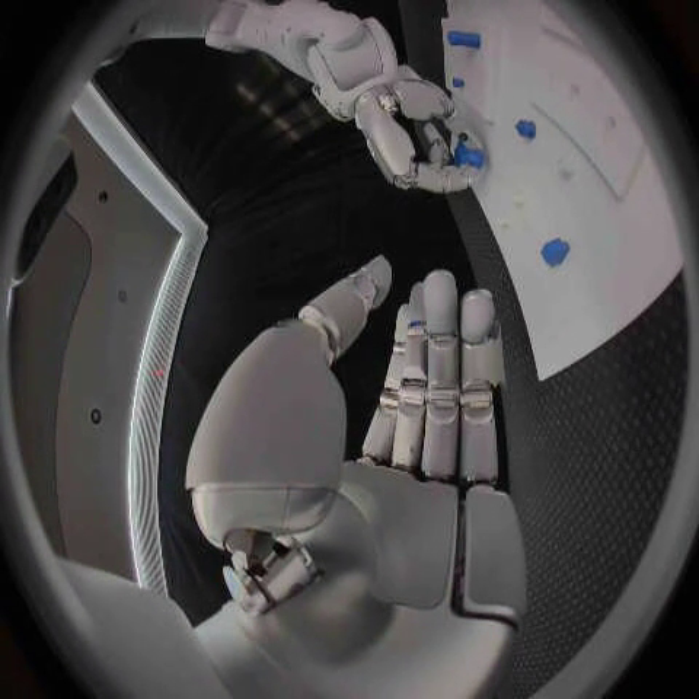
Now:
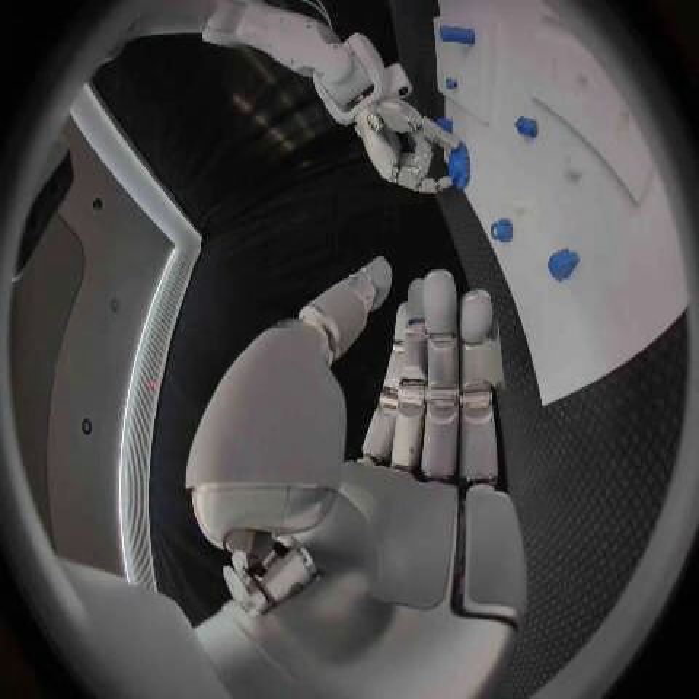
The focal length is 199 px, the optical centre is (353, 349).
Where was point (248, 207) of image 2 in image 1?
[253, 196]
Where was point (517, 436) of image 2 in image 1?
[517, 412]
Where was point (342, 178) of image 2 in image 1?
[348, 168]
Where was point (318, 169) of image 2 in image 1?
[323, 159]
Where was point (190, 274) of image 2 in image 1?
[197, 262]
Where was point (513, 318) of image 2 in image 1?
[513, 302]
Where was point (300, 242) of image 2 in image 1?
[307, 231]
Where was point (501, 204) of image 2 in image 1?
[503, 198]
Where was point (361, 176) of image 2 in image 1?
[367, 166]
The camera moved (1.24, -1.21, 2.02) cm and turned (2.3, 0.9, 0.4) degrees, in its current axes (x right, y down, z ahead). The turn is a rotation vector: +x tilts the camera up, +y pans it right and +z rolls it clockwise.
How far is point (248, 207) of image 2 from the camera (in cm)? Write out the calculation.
In image 1: (253, 196)
Lens distortion: too large to triangulate
Depth ≈ 127.0 cm
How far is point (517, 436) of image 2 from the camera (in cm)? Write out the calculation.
In image 1: (517, 412)
Lens distortion: too large to triangulate
Depth ≈ 19.4 cm
